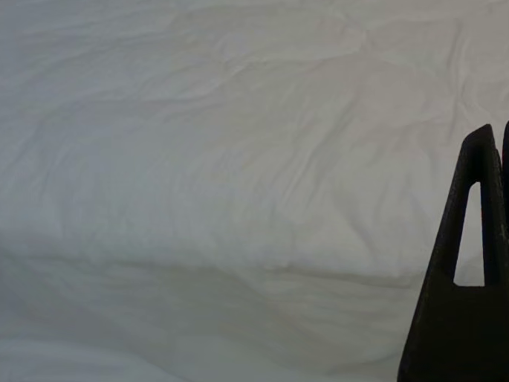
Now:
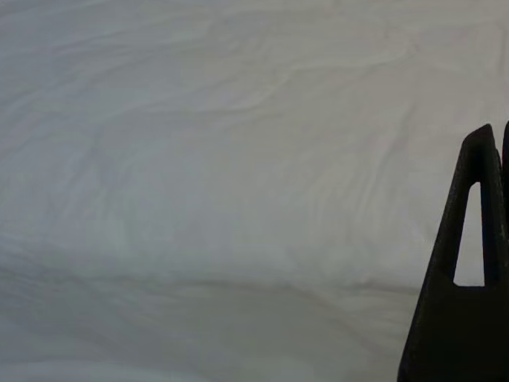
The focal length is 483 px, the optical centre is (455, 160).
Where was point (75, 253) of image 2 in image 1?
[10, 232]
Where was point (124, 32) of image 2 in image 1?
[88, 24]
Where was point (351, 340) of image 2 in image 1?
[278, 324]
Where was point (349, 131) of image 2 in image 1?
[288, 122]
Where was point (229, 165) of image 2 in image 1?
[167, 151]
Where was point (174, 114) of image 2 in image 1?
[123, 103]
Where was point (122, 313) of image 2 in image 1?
[59, 292]
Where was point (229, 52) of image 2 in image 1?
[187, 44]
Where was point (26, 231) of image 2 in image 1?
out of view
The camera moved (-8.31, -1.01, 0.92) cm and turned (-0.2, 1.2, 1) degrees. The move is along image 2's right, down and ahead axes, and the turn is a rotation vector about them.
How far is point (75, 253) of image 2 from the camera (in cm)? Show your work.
In image 1: (10, 232)
Lens distortion: too large to triangulate
Estimated depth ~ 43.4 cm
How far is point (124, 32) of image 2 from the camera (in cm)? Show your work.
In image 1: (88, 24)
Lens distortion: small
Corrected for the turn = (88, 24) rotated by (0.2, -1.2, -1) degrees = (69, 27)
Disparity in x = 69 - 124 = -55 px
Pixels from centre = 69 - 455 = -386 px
Depth = (focal length * move right - pixels from centre * move ahead) / disparity = (483 * (-8.31) - (-386) * 0.92) / (-55) = (-4013.73 - (-355.12)) / (-55) = -3658.61 / (-55) = 66.5 cm
